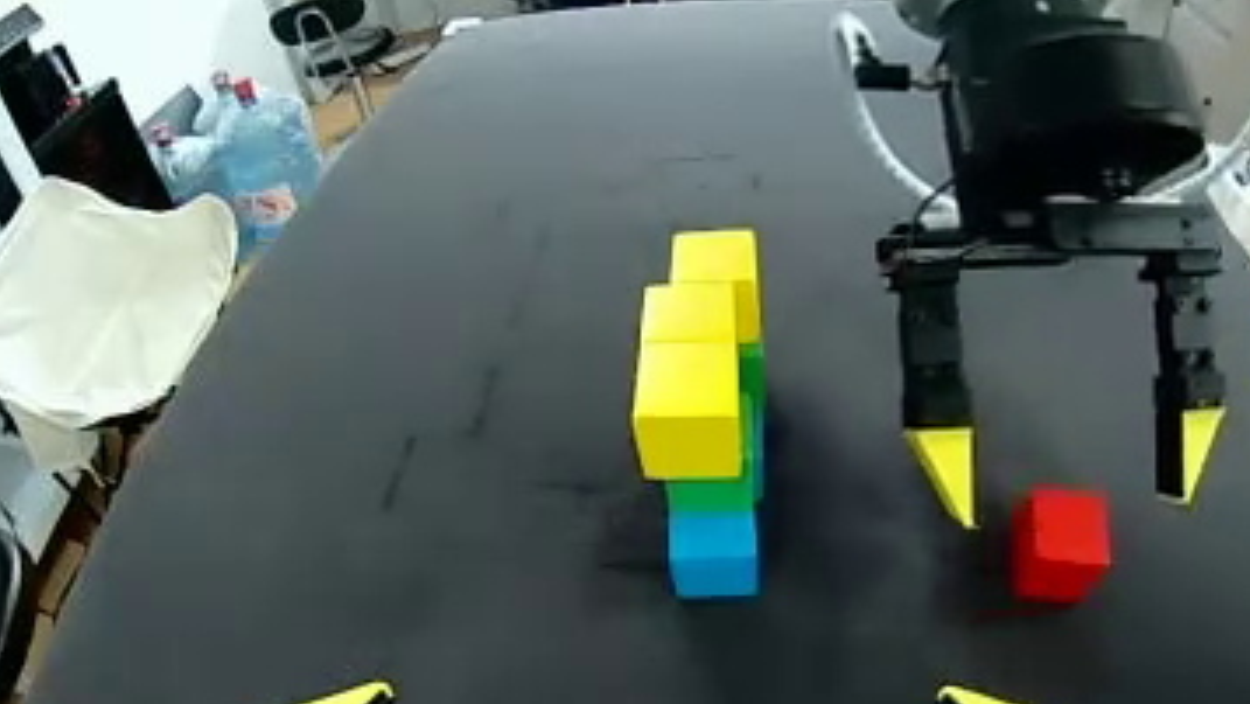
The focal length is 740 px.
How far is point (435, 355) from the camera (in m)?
0.374
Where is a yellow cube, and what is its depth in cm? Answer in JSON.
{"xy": [684, 380], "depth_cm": 22.2}
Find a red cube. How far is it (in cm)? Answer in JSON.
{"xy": [1059, 520], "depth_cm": 23.9}
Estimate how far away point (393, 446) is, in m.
0.336
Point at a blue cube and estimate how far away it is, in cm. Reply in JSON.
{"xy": [709, 544], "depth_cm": 25.1}
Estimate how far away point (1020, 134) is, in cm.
18.3
